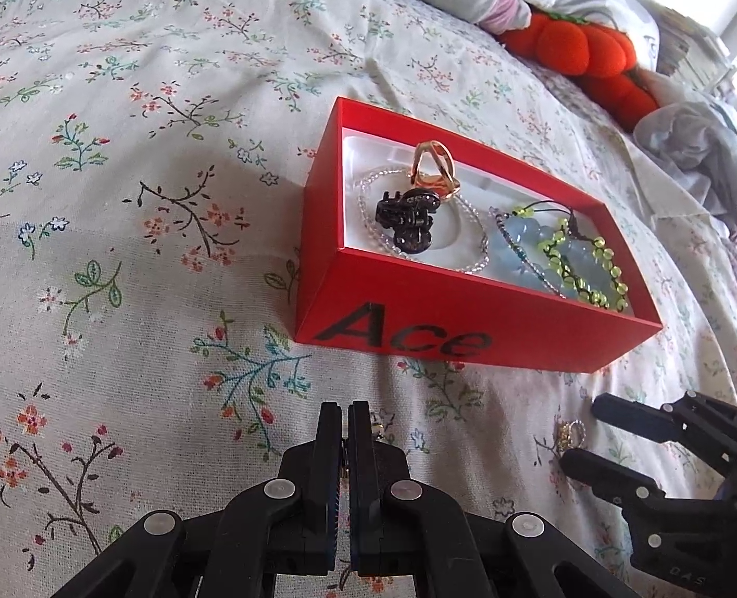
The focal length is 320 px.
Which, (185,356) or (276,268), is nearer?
(185,356)

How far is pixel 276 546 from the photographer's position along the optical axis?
2.49 inches

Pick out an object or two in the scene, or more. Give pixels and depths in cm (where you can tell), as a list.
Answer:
- gold ring [432, 168]
- red box [453, 316]: 13.3 cm

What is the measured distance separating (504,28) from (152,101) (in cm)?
75.9

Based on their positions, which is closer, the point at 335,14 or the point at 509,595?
the point at 509,595

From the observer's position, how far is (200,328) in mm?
131

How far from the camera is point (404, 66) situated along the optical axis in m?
0.362

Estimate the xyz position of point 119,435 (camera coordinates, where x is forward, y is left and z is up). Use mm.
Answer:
(98, 79, -44)

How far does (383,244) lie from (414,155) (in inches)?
2.36

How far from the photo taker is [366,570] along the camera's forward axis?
64mm

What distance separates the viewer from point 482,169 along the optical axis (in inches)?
7.27

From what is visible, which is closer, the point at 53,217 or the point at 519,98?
the point at 53,217

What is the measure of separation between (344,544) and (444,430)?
0.064 meters

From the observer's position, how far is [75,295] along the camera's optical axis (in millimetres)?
111

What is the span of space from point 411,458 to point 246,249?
4.29 inches

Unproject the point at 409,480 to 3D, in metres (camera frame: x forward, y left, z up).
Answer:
(0.083, -0.010, -0.043)

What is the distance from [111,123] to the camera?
0.516 ft

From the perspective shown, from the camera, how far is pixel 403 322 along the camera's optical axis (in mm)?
135
